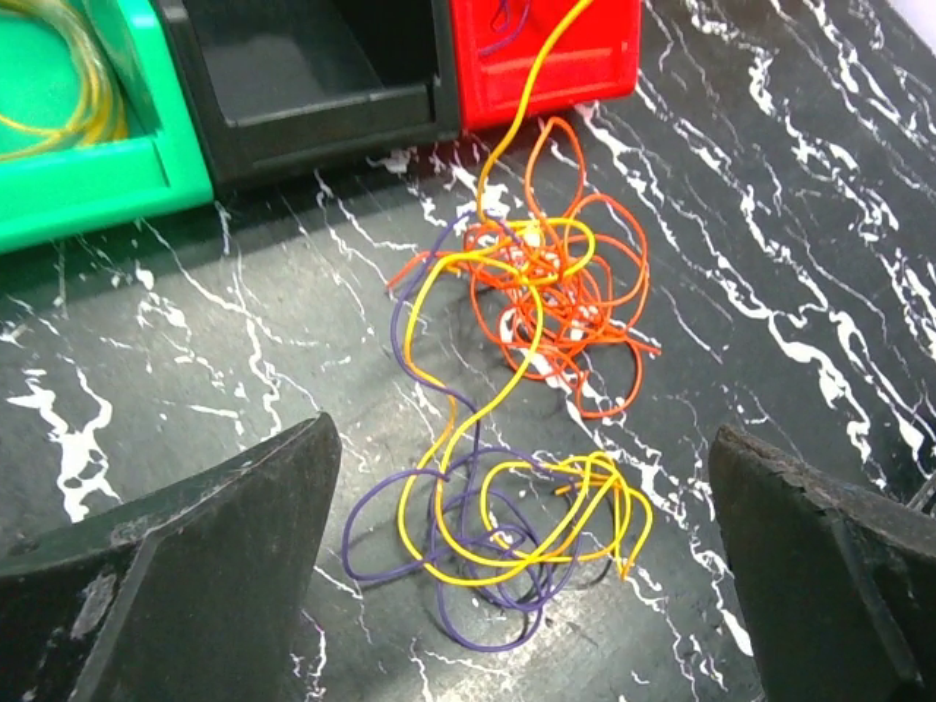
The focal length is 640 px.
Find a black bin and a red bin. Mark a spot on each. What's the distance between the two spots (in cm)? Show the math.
Black bin: pixel (318, 76), depth ≈ 33.3 cm
Red bin: pixel (506, 43), depth ≈ 38.4 cm
Offset in the image plane ≈ 10.7 cm
Depth offset = 38.4 - 33.3 = 5.1 cm
Distance = √(offset in the image plane² + depth offset²) = √(10.7² + 5.1²) = 11.9 cm
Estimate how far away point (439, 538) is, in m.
0.27
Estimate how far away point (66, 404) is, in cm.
23.8
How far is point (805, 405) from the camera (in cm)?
36.1
